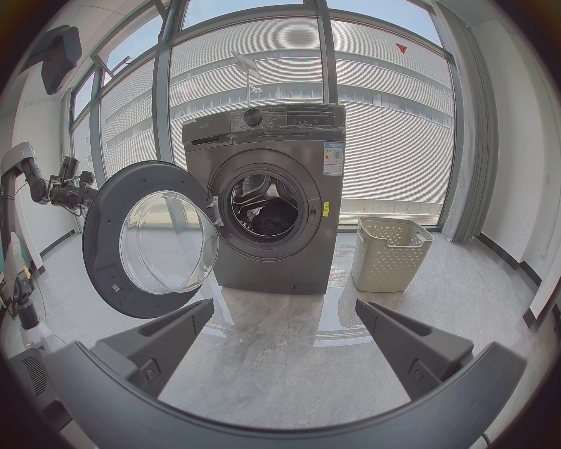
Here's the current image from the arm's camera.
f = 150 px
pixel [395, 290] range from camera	67.8 centimetres
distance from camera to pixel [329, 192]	50.7 centimetres
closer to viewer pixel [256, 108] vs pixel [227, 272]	pixel [256, 108]
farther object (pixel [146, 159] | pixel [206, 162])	pixel [146, 159]
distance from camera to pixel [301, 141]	44.4 centimetres
